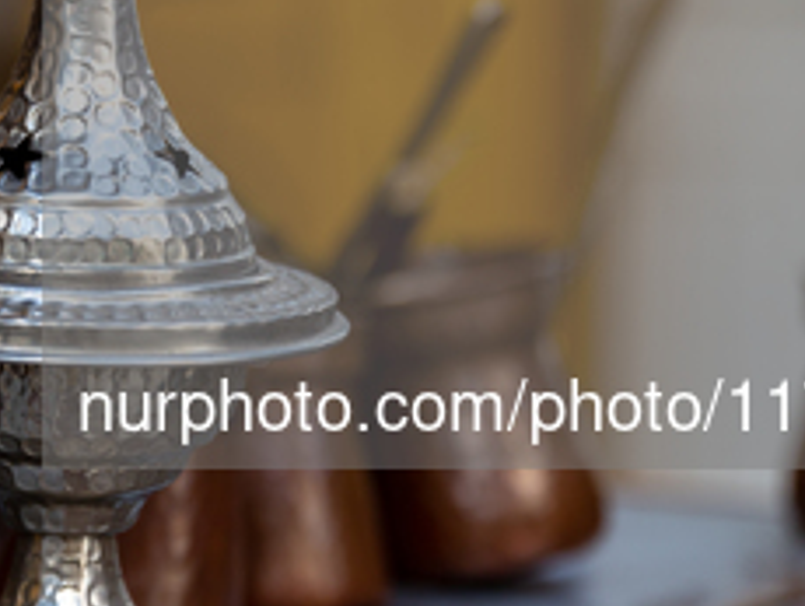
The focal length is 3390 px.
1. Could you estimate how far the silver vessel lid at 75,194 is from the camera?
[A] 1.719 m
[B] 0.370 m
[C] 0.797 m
[C] 0.797 m
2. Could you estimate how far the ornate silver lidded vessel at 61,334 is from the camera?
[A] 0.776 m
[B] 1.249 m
[A] 0.776 m
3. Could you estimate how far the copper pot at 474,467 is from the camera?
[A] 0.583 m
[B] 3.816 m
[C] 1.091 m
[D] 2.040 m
[C] 1.091 m
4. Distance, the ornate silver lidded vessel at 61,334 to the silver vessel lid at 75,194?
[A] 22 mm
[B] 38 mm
[B] 38 mm
